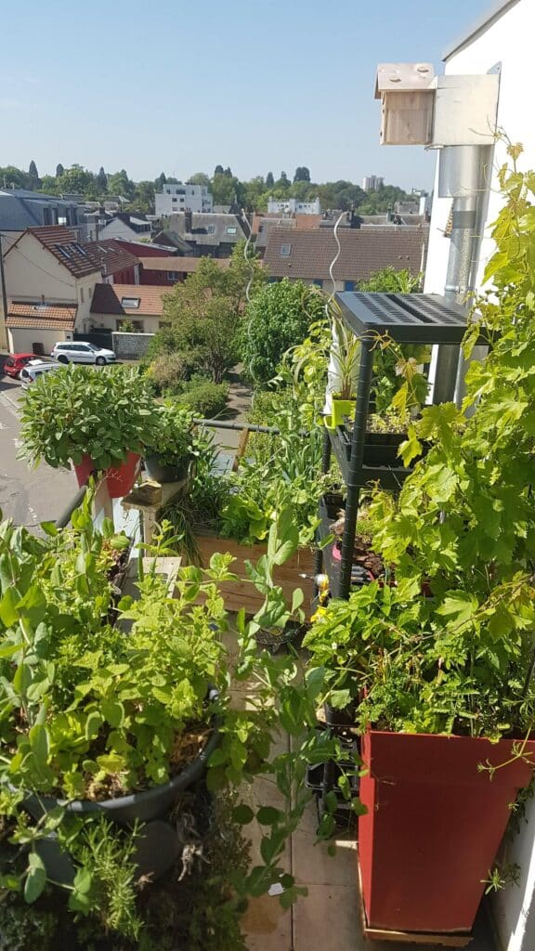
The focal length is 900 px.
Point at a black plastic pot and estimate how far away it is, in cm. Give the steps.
Location: (137, 800)
Opposite edges: (36, 819), (203, 771)
Size in the image = √((203 − 36)² + (819 − 771)²) = 174 px
True size ≈ 33.9 cm
Distance = focal length × true size / size in the image = 900 × 33.9 / 174 = 175.3 cm
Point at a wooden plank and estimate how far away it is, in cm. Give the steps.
Location: (244, 585)
Opposite edges: (200, 557), (312, 586)
Size in the image = √((312 − 200)² + (586 − 557)²) = 116 px
True size ≈ 45.0 cm
Distance = focal length × true size / size in the image = 900 × 45.0 / 116 = 349.1 cm
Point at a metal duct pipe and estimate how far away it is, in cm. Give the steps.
Location: (462, 244)
Opposite edges: (447, 400), (467, 146)
Size in the image = √((467 − 447)² + (400 − 146)²) = 255 px
True size ≈ 76.2 cm
Distance = focal length × true size / size in the image = 900 × 76.2 / 255 = 268.9 cm
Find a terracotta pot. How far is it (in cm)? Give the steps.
Location: (112, 475)
Opposite edges: (74, 471), (136, 475)
Size in the image = √((136 − 74)² + (475 − 471)²) = 62 px
True size ≈ 21.5 cm
Distance = focal length × true size / size in the image = 900 × 21.5 / 62 = 312.1 cm
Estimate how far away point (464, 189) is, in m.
2.646
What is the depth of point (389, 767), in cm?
214.7
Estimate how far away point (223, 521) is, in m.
3.494
